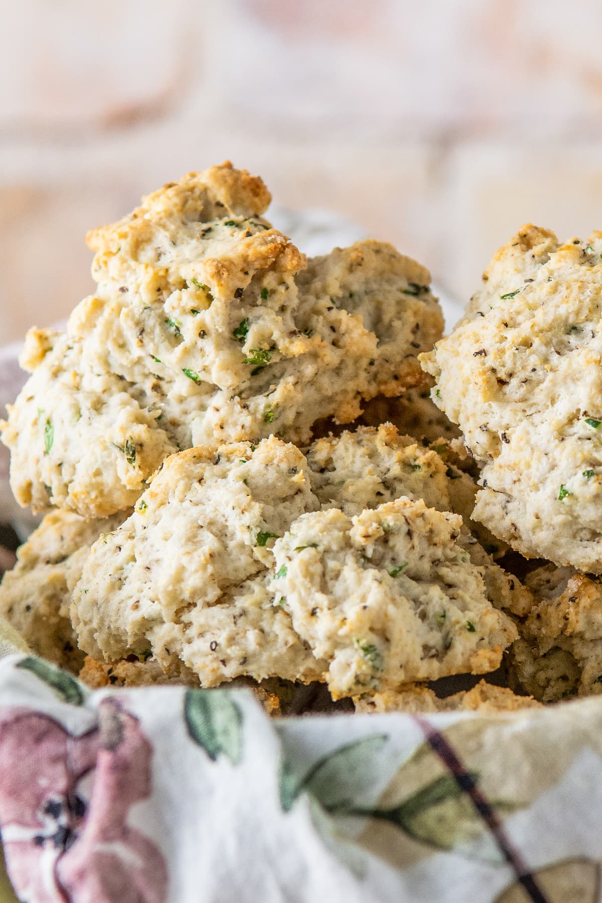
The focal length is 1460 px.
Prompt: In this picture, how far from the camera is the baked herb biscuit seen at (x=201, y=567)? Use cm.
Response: About 23.8 centimeters.

